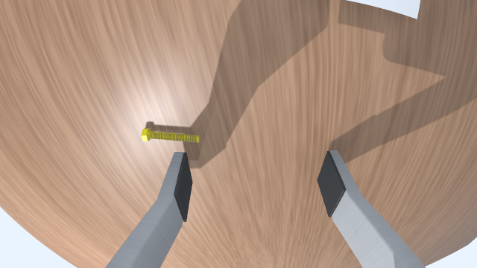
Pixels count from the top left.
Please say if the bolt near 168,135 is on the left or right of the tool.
Left.

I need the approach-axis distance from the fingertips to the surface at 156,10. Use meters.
Approximately 0.006 meters.

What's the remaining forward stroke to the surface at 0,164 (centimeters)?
Approximately 1.4 centimeters.

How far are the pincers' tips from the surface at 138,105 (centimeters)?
Approximately 6.9 centimeters.

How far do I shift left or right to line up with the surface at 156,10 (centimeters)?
4.2 centimeters to the left.

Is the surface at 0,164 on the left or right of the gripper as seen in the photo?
Left.

